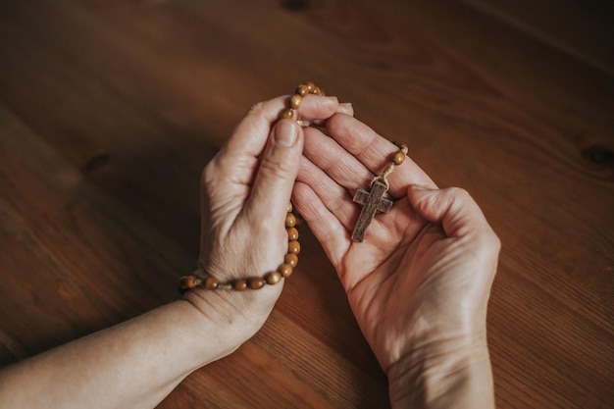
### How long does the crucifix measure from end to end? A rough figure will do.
35 mm

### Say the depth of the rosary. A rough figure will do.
330 mm

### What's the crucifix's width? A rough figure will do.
19 mm

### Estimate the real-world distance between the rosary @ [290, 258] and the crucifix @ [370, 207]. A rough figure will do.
51 mm

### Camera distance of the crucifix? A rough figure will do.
337 mm

